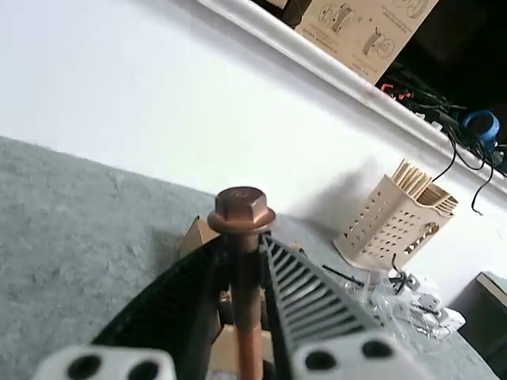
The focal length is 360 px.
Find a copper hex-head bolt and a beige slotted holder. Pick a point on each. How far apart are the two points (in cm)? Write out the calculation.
Copper hex-head bolt: pixel (234, 219), depth: about 11.1 cm
Beige slotted holder: pixel (391, 223), depth: about 62.0 cm
Offset across the image: about 24.9 cm
Depth offset = 62.0 - 11.1 = 50.9 cm
Total distance = sqrt(offset across the image^2 + depth offset^2) = sqrt(24.9^2 + 50.9^2) = 56.7 cm
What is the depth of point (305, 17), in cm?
49.4
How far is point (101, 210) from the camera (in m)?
0.391
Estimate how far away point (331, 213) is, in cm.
70.0
